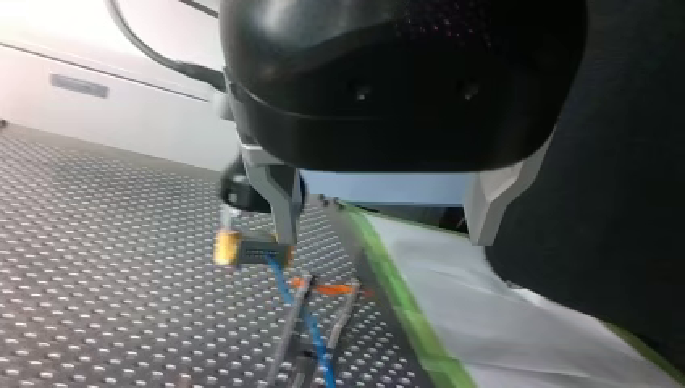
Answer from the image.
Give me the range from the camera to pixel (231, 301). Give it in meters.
0.487 meters

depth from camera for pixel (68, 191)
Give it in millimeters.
592 millimeters

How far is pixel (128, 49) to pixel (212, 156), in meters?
0.312 meters

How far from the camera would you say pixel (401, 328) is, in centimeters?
54.6 centimeters

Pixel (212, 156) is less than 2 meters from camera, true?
yes

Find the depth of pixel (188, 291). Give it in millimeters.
479 millimeters

